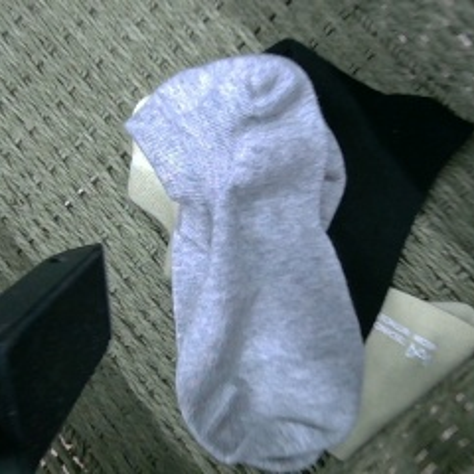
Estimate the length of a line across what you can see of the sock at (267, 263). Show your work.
True span: about 6.4 cm
Edge pixels: (172, 281), (333, 251)
Span in pixels = sqrt((333 - 172)^2 + (281 - 251)^2) = 164 px
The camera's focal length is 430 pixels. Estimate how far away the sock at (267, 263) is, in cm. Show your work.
Depth = focal length * true span / span in pixels = 430 * 6.4 / 164 = 16.8 cm
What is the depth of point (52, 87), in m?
0.233
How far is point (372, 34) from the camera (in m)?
0.212
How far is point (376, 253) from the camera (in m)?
0.187
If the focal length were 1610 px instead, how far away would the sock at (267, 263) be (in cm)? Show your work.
Depth = focal length * true span / span in pixels = 1610 * 6.4 / 164 = 62.8 cm
